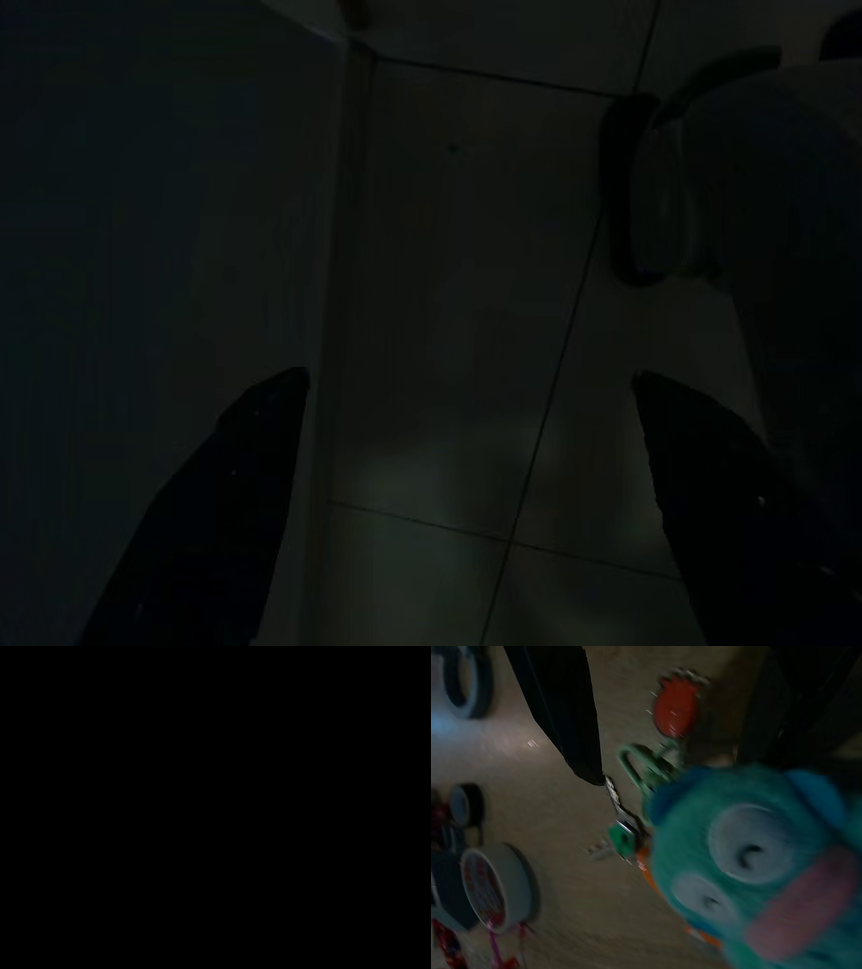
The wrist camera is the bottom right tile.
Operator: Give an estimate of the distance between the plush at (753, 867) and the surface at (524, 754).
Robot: 0.194 m
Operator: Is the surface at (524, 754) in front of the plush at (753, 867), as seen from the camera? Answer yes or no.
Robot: no
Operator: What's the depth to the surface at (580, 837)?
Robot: 0.190 m
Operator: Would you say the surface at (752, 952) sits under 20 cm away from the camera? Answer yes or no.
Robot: yes
